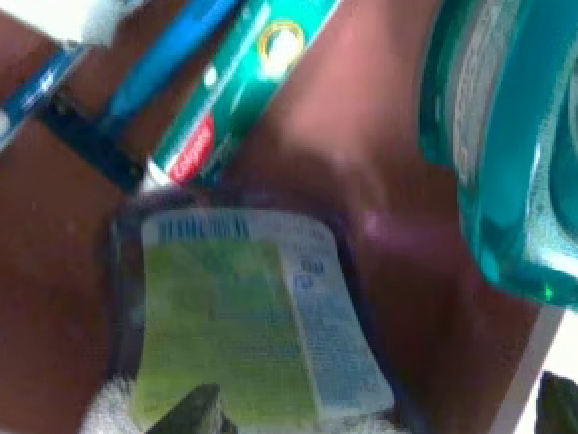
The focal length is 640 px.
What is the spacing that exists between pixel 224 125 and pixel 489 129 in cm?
12.4

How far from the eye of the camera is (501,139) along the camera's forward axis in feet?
0.304

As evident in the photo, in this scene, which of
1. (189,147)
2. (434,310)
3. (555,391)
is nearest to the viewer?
(555,391)

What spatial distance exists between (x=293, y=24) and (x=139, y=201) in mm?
76

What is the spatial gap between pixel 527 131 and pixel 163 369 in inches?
3.89

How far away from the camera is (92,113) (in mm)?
228

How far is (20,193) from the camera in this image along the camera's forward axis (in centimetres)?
24.0

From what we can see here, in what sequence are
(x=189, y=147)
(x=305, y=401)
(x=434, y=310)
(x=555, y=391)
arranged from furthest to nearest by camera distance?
1. (x=434, y=310)
2. (x=189, y=147)
3. (x=305, y=401)
4. (x=555, y=391)

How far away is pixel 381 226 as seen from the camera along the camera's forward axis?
232 mm

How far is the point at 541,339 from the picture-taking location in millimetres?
148

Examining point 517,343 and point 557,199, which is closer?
point 557,199

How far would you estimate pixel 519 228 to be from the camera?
9.4 cm

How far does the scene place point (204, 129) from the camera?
0.679 ft

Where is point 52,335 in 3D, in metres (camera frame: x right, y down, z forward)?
(-0.078, 0.039, 0.226)

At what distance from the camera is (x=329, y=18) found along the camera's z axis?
0.212m

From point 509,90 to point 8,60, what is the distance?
0.189m

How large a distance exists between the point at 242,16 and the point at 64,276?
0.117m

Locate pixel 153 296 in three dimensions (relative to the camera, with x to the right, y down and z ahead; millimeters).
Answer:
(-34, 20, 171)

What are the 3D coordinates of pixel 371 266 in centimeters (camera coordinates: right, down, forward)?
(3.1, 1.8, 23.7)

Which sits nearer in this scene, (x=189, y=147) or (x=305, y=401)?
(x=305, y=401)

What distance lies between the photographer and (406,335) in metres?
0.240

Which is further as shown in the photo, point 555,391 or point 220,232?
point 220,232

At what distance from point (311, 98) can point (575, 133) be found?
14.5 cm
